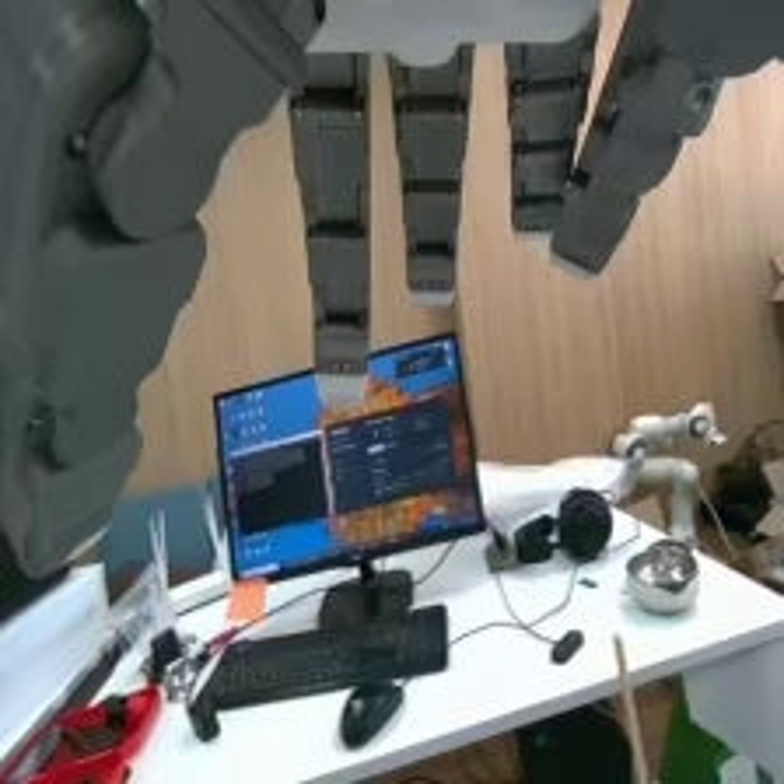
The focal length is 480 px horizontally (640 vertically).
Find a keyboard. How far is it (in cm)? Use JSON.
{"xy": [414, 642], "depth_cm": 82.0}
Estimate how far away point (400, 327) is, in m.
2.62
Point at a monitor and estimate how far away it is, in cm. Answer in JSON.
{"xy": [309, 484], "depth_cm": 101.1}
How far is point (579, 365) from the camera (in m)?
2.59
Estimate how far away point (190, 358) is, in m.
2.50
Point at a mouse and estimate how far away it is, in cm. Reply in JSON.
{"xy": [369, 708], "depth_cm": 66.8}
